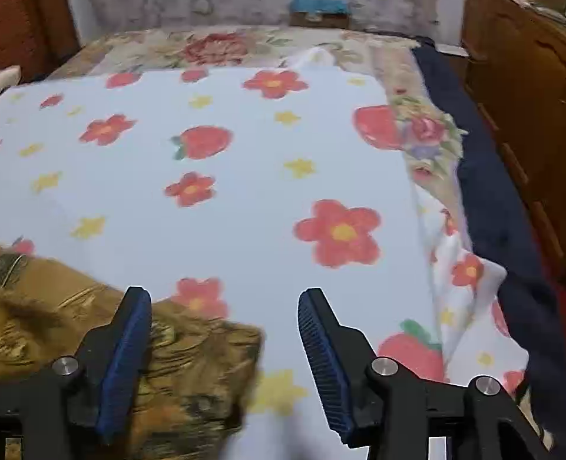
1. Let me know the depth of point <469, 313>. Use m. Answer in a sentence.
The camera sees point <469, 313> at a depth of 0.425 metres.
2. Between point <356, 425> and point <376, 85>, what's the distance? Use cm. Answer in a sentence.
Measured in 3D, the distance from point <356, 425> to point <376, 85> is 33.1 centimetres.
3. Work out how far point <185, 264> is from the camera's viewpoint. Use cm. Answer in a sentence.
Looking through the camera, point <185, 264> is about 19.9 centimetres away.
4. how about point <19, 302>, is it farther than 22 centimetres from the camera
Nope
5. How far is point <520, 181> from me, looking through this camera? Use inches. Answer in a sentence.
The depth of point <520, 181> is 50.8 inches.
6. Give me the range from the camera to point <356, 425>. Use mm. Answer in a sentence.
The distance from the camera to point <356, 425> is 68 millimetres.
